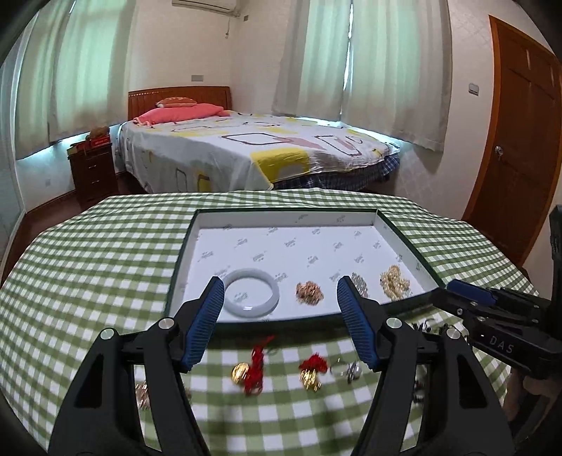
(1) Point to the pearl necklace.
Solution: This image doesn't seem to have a pearl necklace in it.
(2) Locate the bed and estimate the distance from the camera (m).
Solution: (246,151), 0.57 m
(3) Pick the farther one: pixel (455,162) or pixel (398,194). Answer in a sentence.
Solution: Pixel (398,194) lies farther out.
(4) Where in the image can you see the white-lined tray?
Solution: (400,242)
